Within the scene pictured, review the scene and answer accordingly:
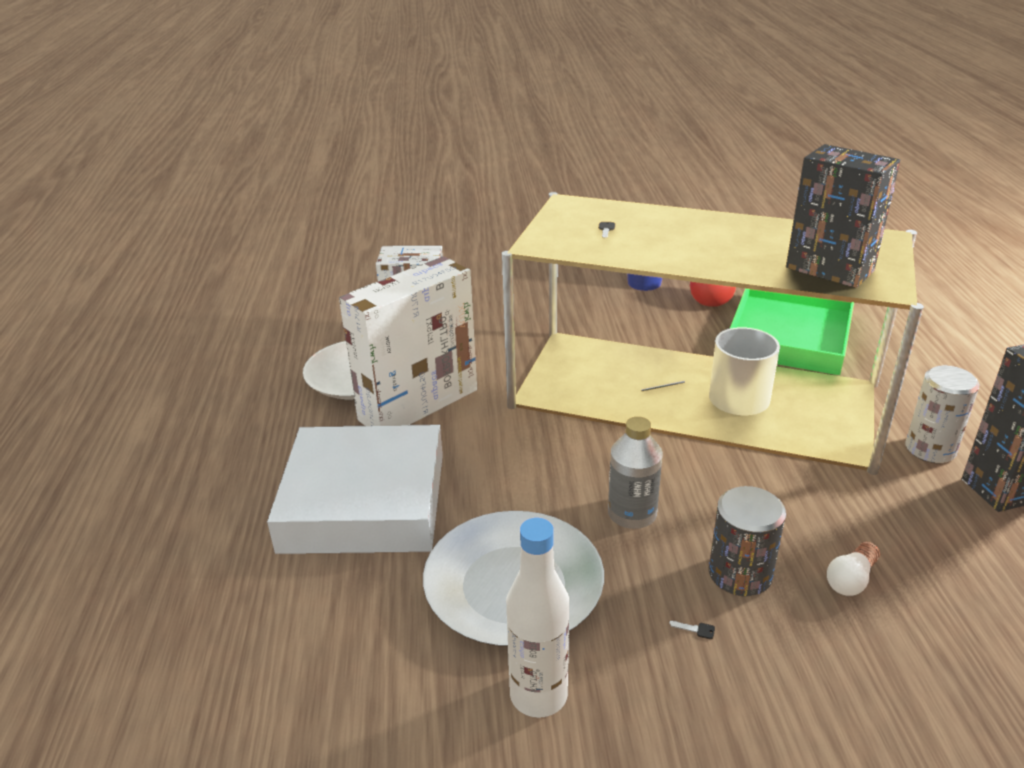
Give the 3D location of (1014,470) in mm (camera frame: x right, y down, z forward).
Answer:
(617, 106, 1072)

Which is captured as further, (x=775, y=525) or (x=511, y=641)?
(x=775, y=525)

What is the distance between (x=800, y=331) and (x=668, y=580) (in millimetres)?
635

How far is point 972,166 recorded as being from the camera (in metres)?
2.102

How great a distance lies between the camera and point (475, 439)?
4.146ft

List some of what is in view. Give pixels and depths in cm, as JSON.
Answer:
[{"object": "bulb", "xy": [852, 569], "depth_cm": 98.0}, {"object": "bottle", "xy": [635, 476], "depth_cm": 105.5}]

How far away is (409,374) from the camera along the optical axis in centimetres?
125.4

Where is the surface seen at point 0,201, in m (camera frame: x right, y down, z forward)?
(-1.214, -0.433, 2.071)

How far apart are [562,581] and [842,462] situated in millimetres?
443

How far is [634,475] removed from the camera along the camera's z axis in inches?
41.52

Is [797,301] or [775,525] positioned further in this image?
[797,301]

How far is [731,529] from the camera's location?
3.143 ft

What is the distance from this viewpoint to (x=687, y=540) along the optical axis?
1084 mm

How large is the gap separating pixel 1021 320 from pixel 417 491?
1.104 meters

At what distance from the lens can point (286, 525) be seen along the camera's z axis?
105.5cm

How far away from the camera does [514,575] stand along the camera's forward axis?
1.037 m

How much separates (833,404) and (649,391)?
27.2 centimetres
